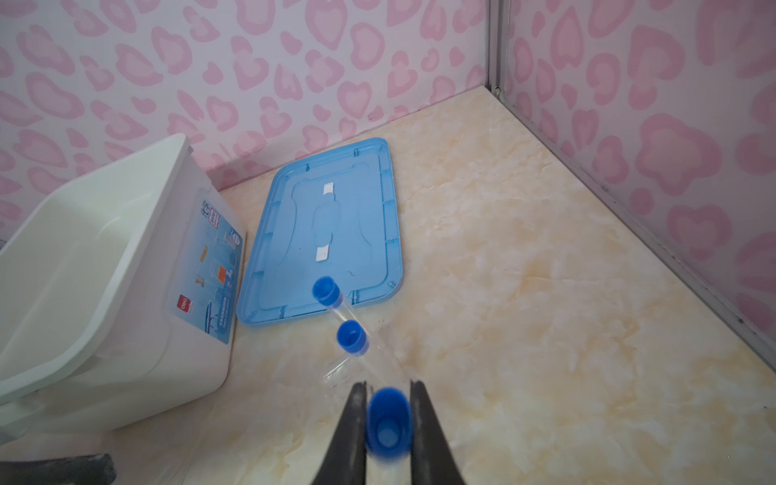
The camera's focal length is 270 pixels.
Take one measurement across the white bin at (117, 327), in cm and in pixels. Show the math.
True span ≈ 33.7 cm
Opposite edges: (122, 159), (122, 425)
Span in pixels = 425 - 159 = 266 px
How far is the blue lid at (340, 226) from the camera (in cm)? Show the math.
True span ≈ 24.9 cm
Opposite edges: (253, 245), (397, 215)
Span in pixels = √((397 - 253)² + (245 - 215)²) = 147 px
Depth = focal length × true span / span in pixels = 270 × 24.9 / 147 = 45.7 cm
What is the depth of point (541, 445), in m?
0.230
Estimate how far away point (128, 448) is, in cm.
32.9
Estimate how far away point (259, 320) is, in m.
0.376
